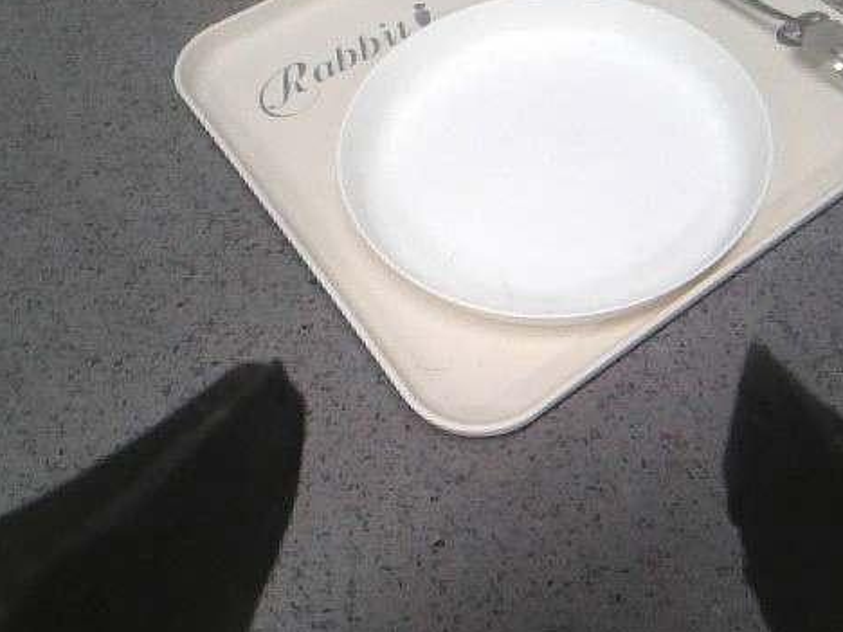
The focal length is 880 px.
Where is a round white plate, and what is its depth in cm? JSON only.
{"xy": [555, 153], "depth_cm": 39.2}
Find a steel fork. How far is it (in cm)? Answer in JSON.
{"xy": [827, 42], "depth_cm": 42.3}
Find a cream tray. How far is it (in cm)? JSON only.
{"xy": [271, 76], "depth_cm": 43.6}
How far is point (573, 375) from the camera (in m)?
0.326
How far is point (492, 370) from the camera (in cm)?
33.3
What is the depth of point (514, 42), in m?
0.433
